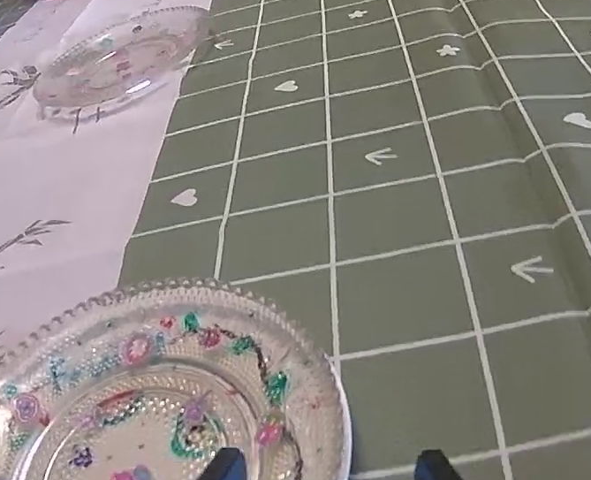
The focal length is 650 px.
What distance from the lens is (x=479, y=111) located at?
1.073 ft

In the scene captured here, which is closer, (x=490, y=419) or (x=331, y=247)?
(x=490, y=419)

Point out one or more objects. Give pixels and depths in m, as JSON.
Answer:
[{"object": "long table", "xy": [431, 135], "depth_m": 0.323}]

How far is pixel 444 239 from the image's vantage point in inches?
10.39

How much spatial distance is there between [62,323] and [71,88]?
0.31m

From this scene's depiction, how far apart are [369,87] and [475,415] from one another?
0.749 ft

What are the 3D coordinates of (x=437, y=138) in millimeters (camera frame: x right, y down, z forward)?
(69, -51, 320)

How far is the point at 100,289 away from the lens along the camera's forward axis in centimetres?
29.9

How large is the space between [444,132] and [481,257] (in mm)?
93

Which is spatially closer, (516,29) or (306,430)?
(306,430)

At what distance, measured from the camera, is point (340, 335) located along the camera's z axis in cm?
23.9

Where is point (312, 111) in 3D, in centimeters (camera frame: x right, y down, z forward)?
(0.9, -7.2, 37.0)

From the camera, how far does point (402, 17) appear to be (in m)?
0.44

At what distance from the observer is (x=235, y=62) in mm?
454

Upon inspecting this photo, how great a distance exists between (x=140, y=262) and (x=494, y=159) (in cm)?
17.0

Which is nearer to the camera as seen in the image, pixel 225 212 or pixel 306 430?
pixel 306 430

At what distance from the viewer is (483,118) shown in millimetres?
321

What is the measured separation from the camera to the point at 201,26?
0.53 meters
